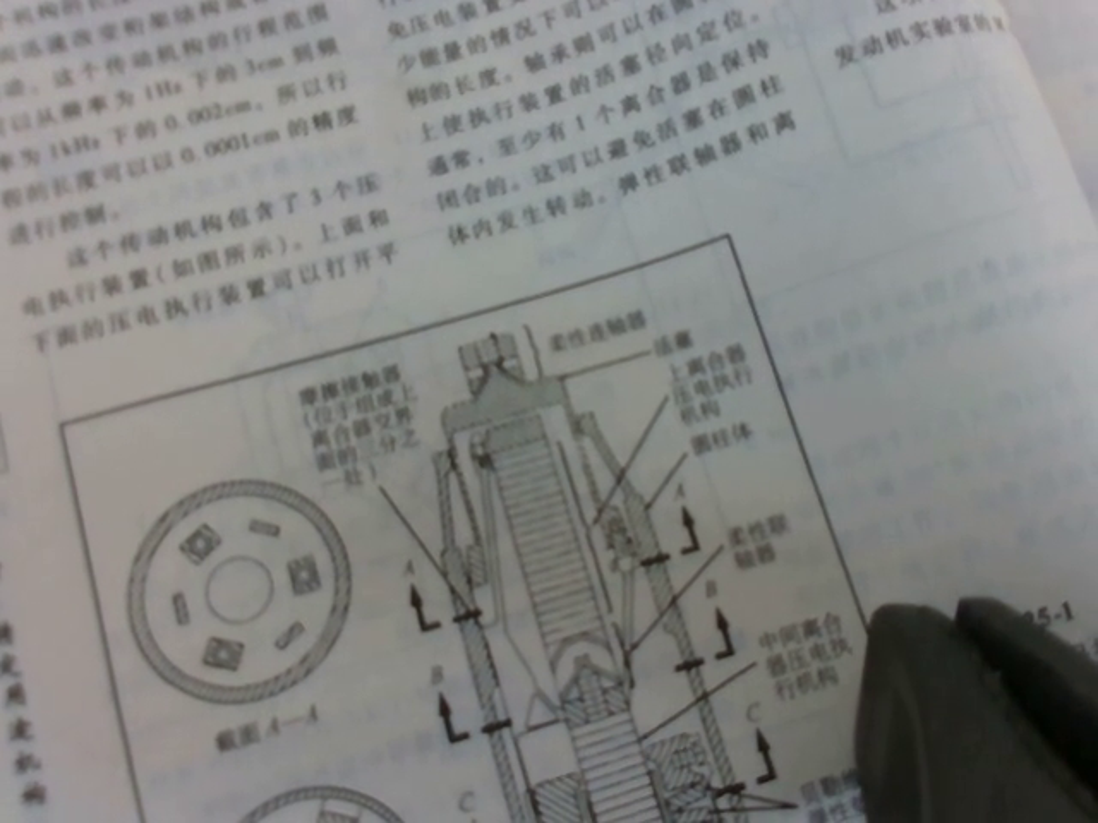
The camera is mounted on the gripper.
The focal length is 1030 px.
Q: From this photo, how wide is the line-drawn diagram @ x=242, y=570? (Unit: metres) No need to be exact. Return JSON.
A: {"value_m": 0.03}
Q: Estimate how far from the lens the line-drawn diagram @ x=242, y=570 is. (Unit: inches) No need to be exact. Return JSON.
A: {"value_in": 5}
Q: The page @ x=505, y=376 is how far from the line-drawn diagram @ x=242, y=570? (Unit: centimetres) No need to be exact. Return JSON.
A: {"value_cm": 4}
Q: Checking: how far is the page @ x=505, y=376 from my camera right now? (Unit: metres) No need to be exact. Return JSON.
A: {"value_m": 0.13}
